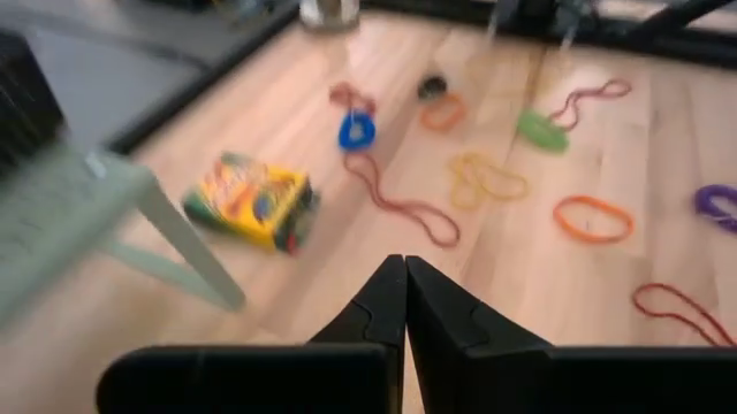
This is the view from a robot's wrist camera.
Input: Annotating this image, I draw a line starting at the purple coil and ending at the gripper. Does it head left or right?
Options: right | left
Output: left
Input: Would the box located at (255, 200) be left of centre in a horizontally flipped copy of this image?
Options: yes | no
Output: no
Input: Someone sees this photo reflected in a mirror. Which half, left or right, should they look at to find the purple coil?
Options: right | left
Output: left
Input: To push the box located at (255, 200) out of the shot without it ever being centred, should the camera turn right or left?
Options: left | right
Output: right
